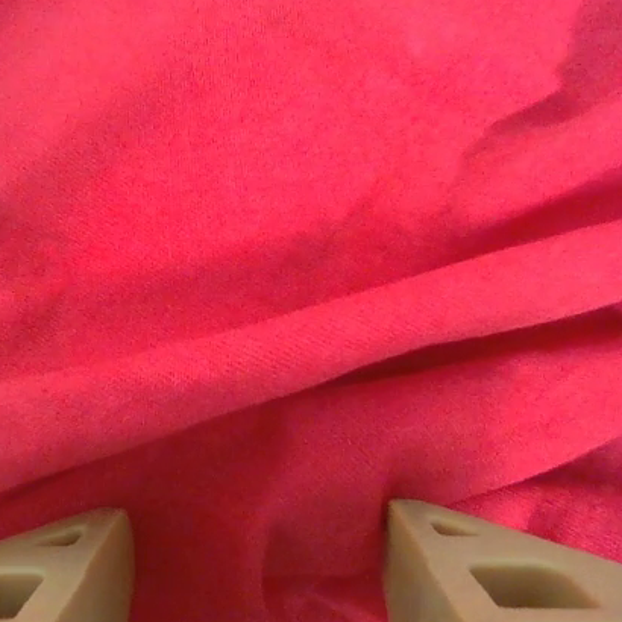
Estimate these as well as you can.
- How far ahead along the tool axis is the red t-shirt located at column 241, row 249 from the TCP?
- 24 mm.
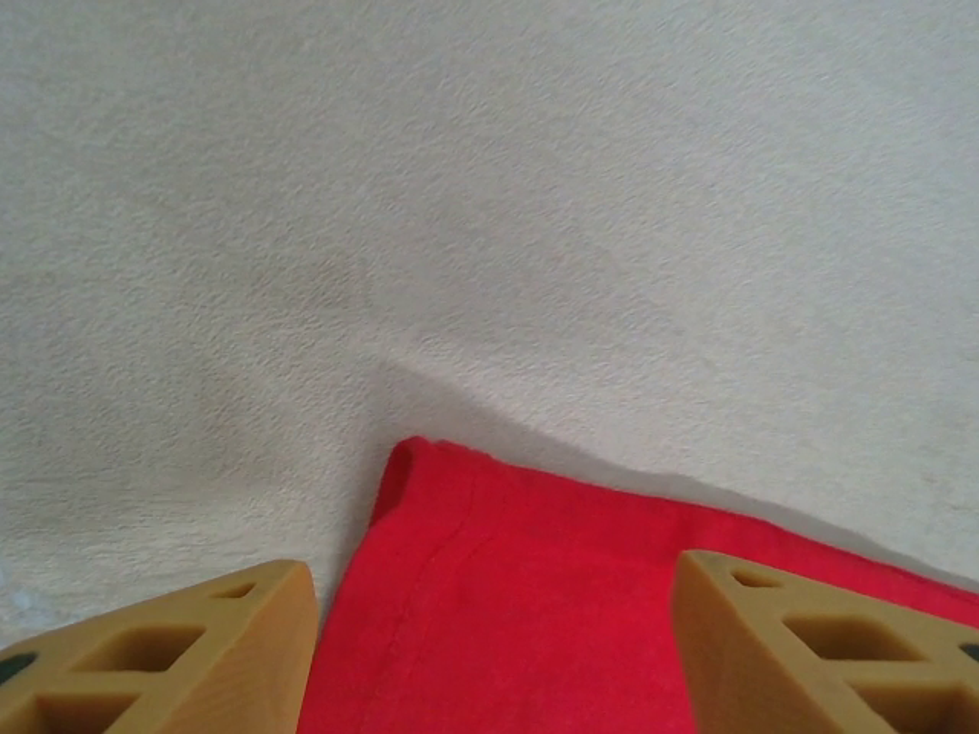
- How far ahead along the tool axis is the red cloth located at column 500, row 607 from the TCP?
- 22 mm.
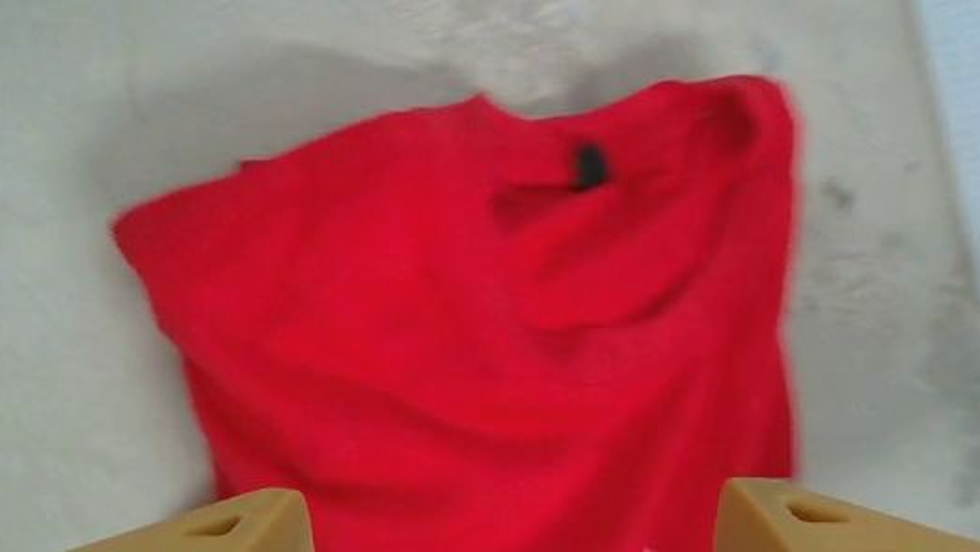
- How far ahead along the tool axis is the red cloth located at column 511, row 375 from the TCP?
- 117 mm.
